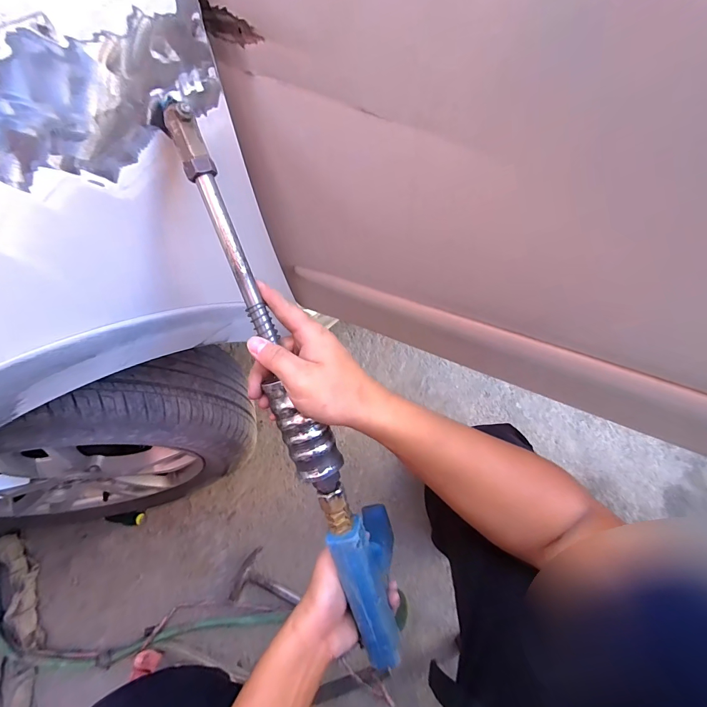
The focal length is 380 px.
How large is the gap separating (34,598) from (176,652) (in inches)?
14.01

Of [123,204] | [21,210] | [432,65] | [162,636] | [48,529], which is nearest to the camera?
[432,65]

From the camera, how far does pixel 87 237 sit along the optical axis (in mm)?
345

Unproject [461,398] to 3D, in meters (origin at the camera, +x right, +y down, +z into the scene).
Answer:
(0.293, 0.123, 1.032)

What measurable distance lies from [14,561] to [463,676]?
972 mm

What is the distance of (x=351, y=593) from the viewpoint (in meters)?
0.387

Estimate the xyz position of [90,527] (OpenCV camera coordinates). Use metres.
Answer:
(-0.629, 0.416, 0.911)

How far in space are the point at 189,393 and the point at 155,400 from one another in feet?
0.167

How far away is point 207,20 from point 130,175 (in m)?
0.142

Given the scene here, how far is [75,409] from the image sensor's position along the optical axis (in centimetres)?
46.2

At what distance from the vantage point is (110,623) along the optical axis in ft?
2.716

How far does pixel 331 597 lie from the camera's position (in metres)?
0.379

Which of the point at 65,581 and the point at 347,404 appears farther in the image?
the point at 65,581

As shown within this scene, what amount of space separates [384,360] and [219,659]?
770 mm

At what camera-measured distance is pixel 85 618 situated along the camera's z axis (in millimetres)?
839

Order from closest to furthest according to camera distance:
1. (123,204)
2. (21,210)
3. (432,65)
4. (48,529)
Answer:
1. (432,65)
2. (21,210)
3. (123,204)
4. (48,529)

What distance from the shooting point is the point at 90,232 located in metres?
0.344

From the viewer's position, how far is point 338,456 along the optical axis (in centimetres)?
36.9

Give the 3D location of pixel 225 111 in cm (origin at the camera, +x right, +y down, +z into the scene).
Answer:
(-11.7, -22.2, 34.9)

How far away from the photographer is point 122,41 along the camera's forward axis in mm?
275

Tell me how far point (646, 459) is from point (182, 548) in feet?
3.783

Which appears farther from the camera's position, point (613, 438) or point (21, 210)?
point (613, 438)

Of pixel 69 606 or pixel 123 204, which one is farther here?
pixel 69 606
